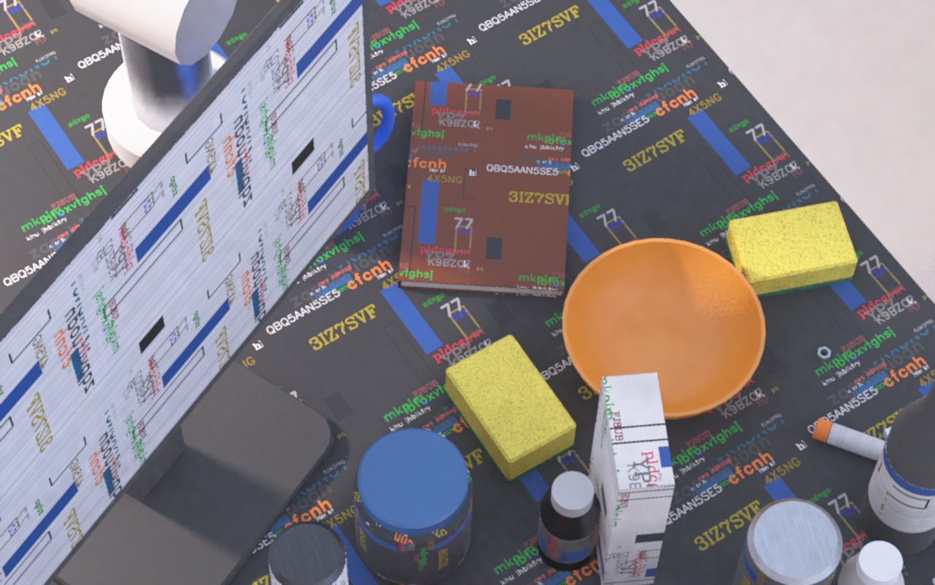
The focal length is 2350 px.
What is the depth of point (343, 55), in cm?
161.7
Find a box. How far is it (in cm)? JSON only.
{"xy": [630, 478], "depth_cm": 158.7}
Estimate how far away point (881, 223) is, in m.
2.943
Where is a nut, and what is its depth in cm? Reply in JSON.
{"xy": [825, 351], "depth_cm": 183.3}
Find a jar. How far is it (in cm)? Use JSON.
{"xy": [413, 507], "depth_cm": 164.9}
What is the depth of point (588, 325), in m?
1.823
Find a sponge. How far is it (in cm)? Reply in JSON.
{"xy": [510, 409], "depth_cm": 176.2}
